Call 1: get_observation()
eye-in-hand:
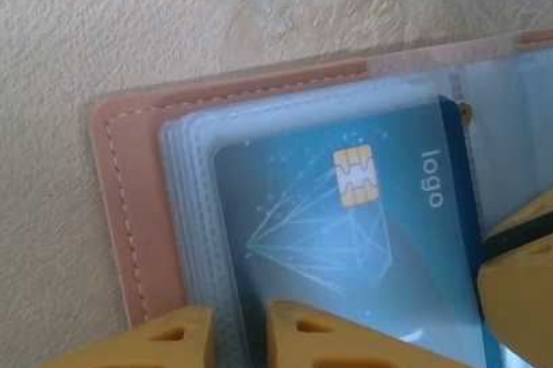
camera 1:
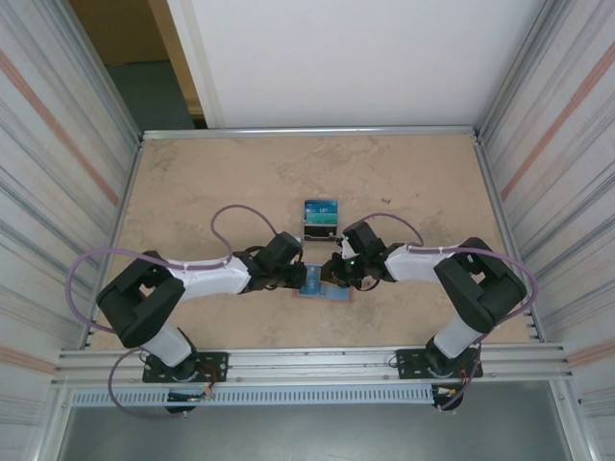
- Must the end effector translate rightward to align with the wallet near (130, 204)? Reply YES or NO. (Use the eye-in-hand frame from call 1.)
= NO
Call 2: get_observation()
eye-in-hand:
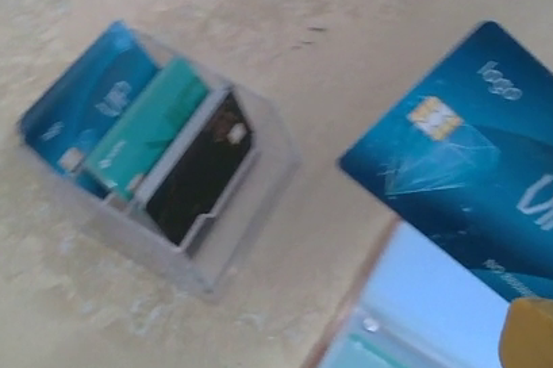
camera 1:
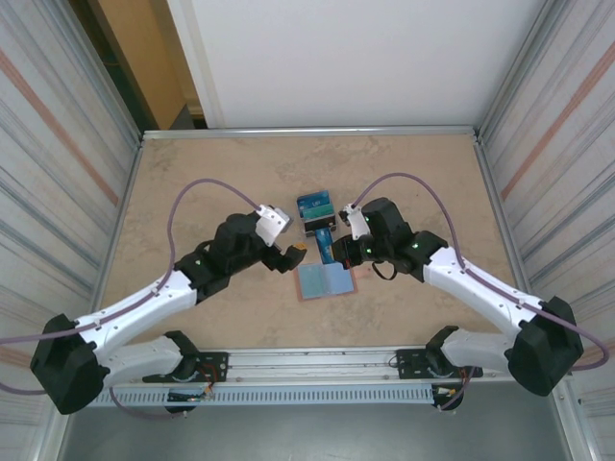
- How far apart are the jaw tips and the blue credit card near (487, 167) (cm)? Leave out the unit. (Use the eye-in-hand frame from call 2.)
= 8.4
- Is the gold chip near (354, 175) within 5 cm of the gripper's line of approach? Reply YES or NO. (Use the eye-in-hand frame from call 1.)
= YES
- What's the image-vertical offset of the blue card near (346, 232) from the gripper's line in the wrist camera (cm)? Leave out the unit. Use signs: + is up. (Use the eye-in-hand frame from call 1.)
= 1.2
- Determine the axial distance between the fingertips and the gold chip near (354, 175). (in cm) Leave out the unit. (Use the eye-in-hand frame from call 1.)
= 1.7
